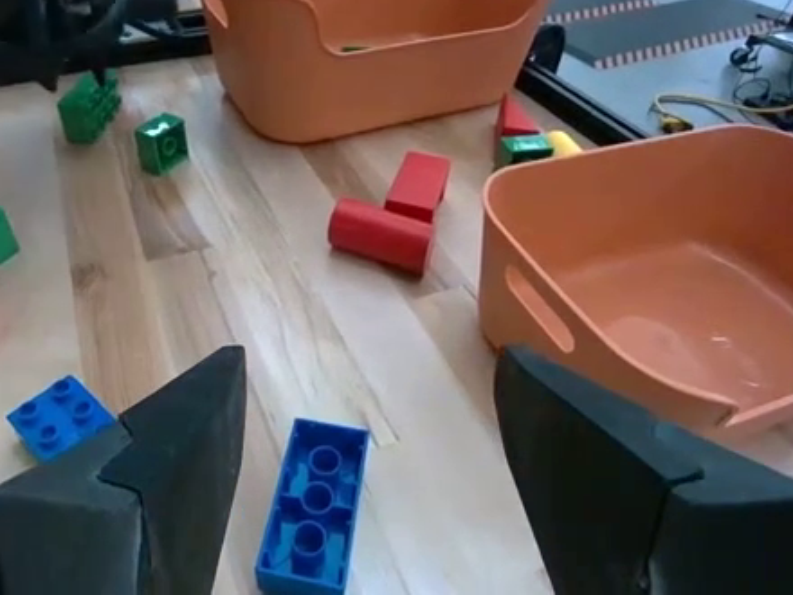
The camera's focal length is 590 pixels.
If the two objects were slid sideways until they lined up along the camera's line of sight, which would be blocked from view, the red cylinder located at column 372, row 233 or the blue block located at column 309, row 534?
the red cylinder
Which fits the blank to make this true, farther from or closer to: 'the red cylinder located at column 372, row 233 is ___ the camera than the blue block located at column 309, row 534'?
farther from
